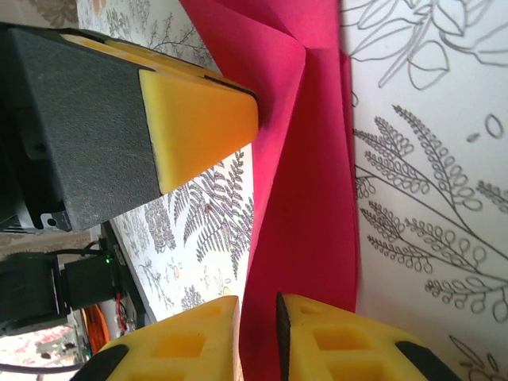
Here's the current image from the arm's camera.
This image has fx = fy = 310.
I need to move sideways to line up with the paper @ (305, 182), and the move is 1.4 cm right.
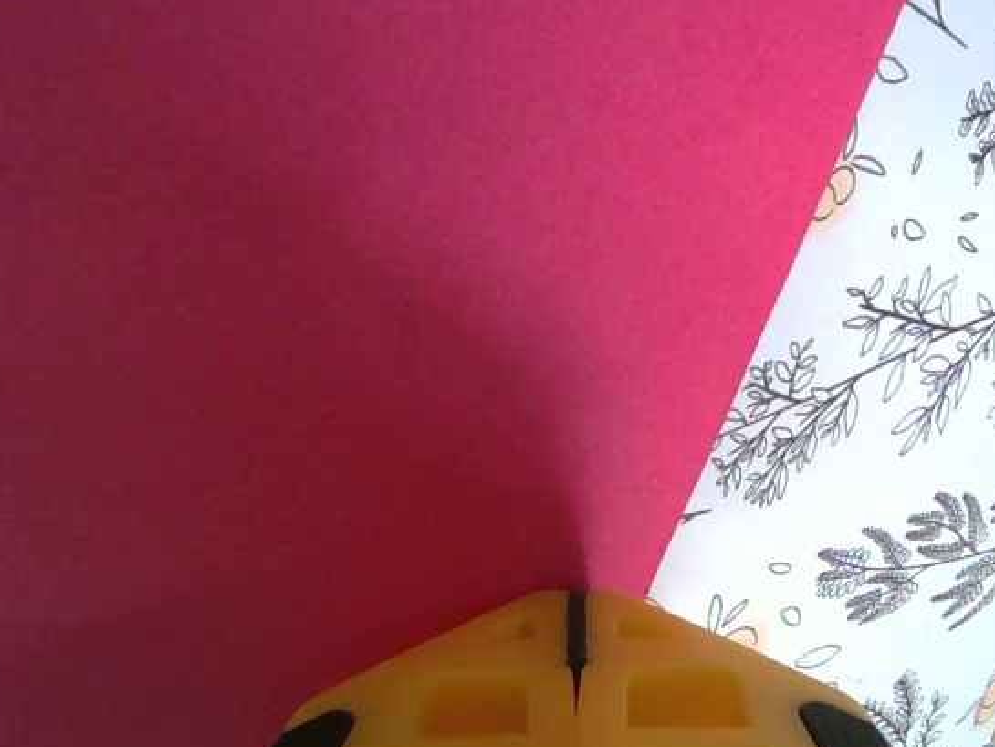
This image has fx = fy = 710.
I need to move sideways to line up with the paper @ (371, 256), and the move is 2.0 cm left.
